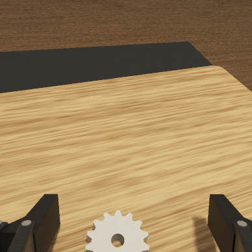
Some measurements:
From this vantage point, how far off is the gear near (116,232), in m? I'd estimate 0.157 meters.
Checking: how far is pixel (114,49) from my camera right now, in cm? About 37.2 centimeters.
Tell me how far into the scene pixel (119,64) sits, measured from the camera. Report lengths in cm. 33.9 centimeters from the camera.
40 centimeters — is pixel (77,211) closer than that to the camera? Yes.
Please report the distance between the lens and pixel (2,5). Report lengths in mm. Somewhere near 2237 millimeters.
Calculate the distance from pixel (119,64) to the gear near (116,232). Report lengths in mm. I'd say 239 millimeters.
